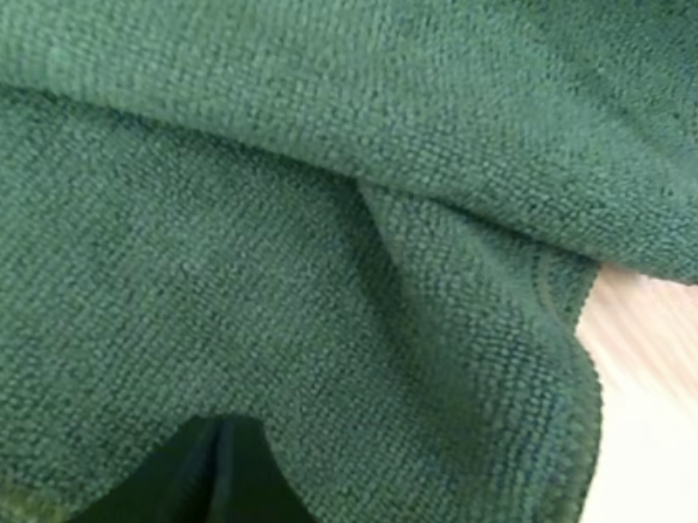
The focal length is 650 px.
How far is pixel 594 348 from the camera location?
15.3cm

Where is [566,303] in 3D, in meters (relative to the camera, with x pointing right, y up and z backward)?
(0.047, -0.009, -0.144)

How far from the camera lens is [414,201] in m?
0.131

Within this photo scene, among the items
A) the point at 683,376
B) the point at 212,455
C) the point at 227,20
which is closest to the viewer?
the point at 212,455

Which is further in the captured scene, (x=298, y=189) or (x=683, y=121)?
(x=683, y=121)

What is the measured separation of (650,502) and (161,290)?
0.391ft

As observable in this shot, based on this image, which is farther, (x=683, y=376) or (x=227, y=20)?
(x=683, y=376)

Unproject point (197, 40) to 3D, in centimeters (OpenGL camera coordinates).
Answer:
(-2.9, 4.2, -12.1)

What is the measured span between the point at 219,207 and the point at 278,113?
2.2 centimetres

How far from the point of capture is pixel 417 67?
0.134 meters

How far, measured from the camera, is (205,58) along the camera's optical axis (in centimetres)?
12.0

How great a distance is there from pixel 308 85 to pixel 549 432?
0.079m

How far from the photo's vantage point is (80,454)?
0.109 m

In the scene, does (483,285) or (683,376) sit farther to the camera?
(683,376)

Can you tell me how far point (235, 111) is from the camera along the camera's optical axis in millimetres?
122

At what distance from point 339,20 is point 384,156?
0.030 m

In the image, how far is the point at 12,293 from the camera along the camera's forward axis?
0.111 m

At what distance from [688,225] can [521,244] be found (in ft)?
0.119

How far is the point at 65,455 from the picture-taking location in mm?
108

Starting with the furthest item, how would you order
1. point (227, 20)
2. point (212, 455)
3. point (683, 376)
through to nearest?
point (683, 376)
point (227, 20)
point (212, 455)

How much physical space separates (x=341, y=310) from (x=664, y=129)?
8.8 cm

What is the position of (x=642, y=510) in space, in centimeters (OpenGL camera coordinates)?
(6.6, -5.6, -14.9)

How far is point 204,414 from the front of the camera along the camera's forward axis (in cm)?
11.7
